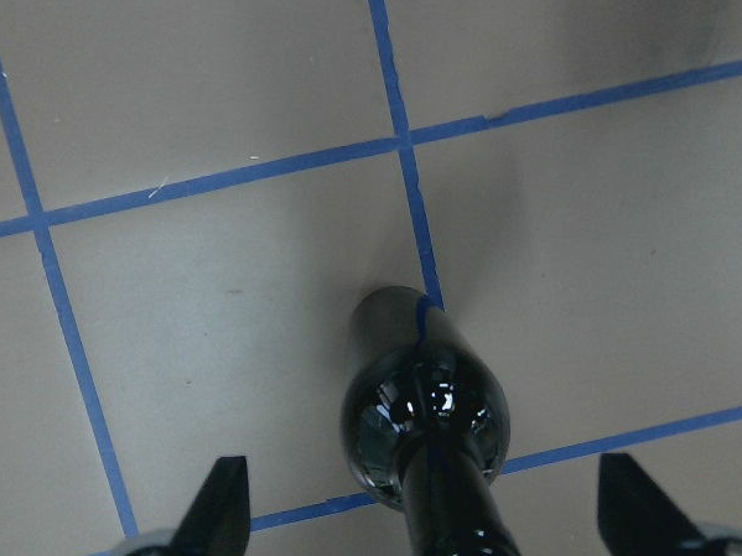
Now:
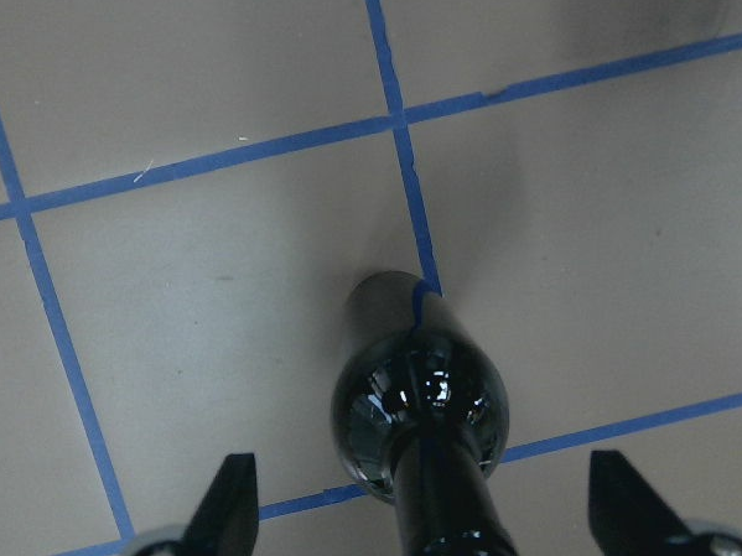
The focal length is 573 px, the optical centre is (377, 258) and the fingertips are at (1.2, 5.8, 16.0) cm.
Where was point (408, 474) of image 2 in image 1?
[416, 480]
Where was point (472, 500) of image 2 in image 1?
[477, 503]
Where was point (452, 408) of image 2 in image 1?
[457, 418]
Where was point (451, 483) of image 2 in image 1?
[458, 487]
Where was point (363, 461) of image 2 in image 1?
[372, 468]
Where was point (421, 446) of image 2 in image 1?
[428, 454]
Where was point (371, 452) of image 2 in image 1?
[379, 460]
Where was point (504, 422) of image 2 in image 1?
[505, 433]
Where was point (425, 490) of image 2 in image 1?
[434, 493]
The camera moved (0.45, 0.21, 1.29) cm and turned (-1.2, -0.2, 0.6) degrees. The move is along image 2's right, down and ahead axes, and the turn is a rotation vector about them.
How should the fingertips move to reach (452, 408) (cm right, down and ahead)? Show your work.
Same point in image 1: (457, 418)
Lens distortion: small
With the camera's turn undone = (457, 418) rotated by (1.2, 0.2, -0.6) degrees = (460, 404)
Disparity in x = 460 − 452 = 8 px, too small to triangulate
Depth ≈ 20.9 cm
Right of the camera = (x − centre x) × depth / focal length = (452 − 377) × 20.9 / 573 = 2.7 cm
Down from the camera = (y − centre y) × depth / focal length = (408 − 258) × 20.9 / 573 = 5.5 cm
From the fingertips = (right, down, depth) − fingertips = (2.7, 5.5, 20.9) − (1.2, 5.8, 16.0) = (1.5, -0.3, 4.9) cm
Would the fingertips close on that exact spot? no
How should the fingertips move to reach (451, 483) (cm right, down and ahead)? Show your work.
Same point in image 1: (458, 487)
Lens distortion: small, but the point shifts too little to triangulate reliably
Depth ≈ 16.5 cm
Right of the camera = (x − centre x) × depth / focal length = (451 − 377) × 16.5 / 573 = 2.1 cm
Down from the camera = (y − centre y) × depth / focal length = (483 − 258) × 16.5 / 573 = 6.5 cm
From the fingertips = (right, down, depth) − fingertips = (2.1, 6.5, 16.5) − (1.2, 5.8, 16.0) = (0.9, 0.7, 0.5) cm
Would the fingertips close on that exact spot? yes
